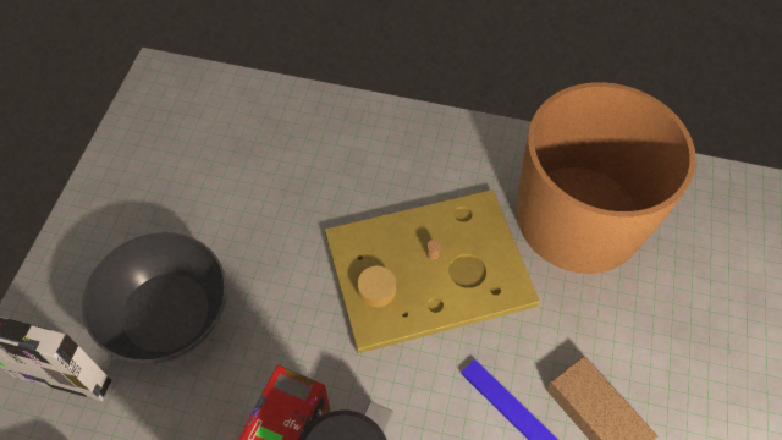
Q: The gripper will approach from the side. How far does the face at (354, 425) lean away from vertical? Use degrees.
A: 90
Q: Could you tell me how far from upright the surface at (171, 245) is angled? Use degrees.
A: 23
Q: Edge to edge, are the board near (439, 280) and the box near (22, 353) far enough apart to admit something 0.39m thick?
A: No.
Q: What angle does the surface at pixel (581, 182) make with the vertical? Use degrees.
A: 90
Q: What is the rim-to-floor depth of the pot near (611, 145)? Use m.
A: 0.10
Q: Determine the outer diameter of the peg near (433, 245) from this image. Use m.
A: 0.01
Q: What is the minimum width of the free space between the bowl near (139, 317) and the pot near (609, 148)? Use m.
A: 0.24
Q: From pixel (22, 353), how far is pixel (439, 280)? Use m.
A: 0.31
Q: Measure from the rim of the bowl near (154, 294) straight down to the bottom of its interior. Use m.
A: 0.03
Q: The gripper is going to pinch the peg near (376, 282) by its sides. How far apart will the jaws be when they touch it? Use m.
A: 0.03
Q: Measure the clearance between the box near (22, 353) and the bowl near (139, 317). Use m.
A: 0.01
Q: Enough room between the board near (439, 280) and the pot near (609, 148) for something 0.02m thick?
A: No.
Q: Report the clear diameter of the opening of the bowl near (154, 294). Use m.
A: 0.10
